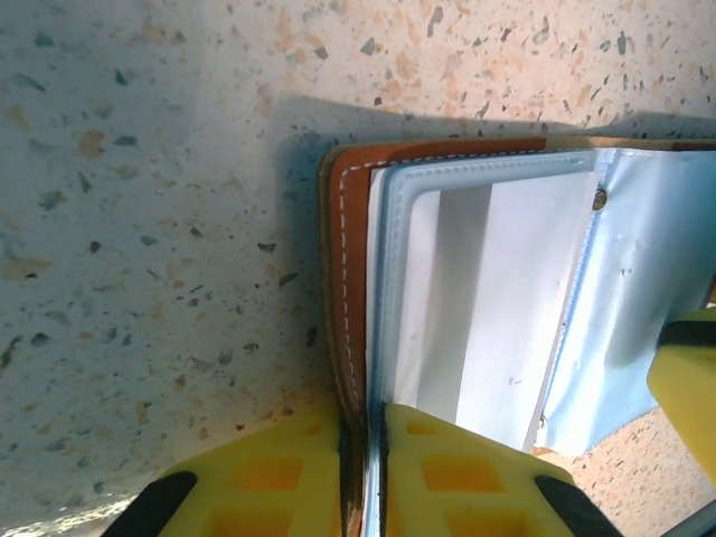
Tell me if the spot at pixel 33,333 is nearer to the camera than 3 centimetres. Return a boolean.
False
